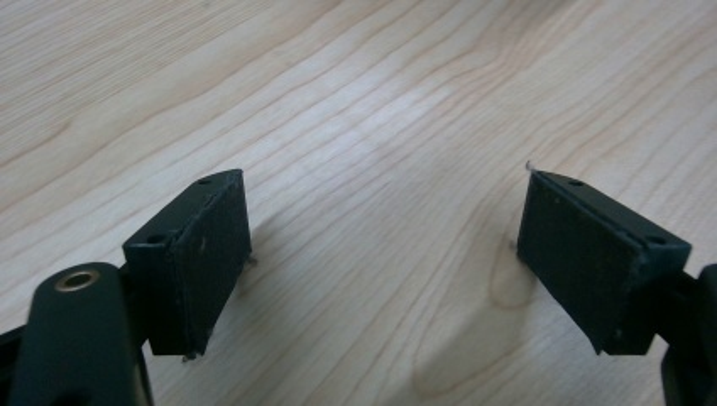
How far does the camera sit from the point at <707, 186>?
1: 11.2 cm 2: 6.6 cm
1: 11.2 cm
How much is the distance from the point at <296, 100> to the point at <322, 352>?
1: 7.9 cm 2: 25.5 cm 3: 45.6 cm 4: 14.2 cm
1: 7.9 cm
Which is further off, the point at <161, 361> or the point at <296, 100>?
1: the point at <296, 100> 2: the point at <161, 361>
1: the point at <296, 100>
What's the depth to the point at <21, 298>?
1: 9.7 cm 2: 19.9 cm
1: 9.7 cm
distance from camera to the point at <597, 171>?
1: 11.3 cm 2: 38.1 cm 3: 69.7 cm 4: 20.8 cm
1: 11.3 cm
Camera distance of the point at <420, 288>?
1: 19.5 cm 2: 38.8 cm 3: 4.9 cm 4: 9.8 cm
4: 9.8 cm
